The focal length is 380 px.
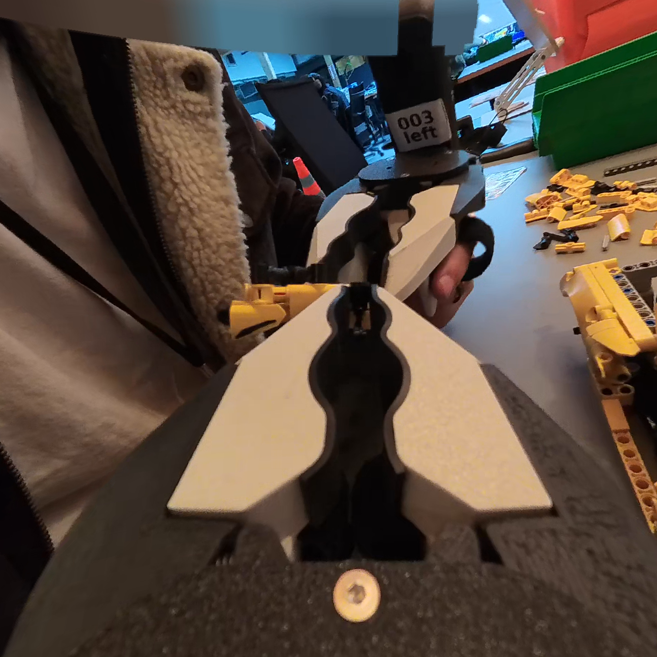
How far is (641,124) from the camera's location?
44.9cm

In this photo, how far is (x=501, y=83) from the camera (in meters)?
2.50

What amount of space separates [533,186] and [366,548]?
0.52 metres

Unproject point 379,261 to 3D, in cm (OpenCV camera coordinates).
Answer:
(3.4, -4.2, 24.4)

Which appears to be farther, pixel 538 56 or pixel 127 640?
pixel 538 56

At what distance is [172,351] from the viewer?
29.4cm

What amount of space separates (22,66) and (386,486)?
0.32 metres

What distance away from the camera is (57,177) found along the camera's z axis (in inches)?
9.78

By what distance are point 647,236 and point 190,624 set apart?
0.40 m

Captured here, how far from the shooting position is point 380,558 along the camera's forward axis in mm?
177

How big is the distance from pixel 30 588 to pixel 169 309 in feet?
0.54

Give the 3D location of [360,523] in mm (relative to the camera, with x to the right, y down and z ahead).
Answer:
(18, 98, 190)

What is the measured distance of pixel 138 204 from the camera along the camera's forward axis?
259mm

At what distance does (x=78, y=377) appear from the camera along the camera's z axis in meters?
0.24

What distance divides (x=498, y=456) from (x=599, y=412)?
17.3cm

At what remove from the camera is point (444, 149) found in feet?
0.83

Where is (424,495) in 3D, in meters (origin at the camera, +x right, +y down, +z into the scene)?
(0.017, 0.029, 0.066)

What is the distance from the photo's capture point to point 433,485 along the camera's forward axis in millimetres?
65
